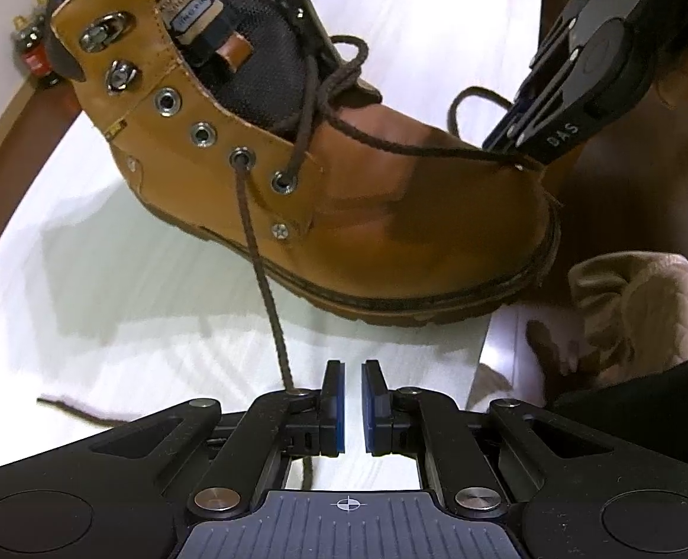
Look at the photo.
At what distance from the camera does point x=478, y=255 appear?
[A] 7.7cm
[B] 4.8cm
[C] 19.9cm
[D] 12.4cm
C
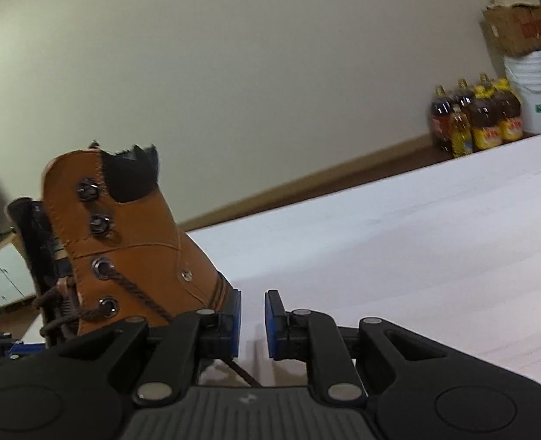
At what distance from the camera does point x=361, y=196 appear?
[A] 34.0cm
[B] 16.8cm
A
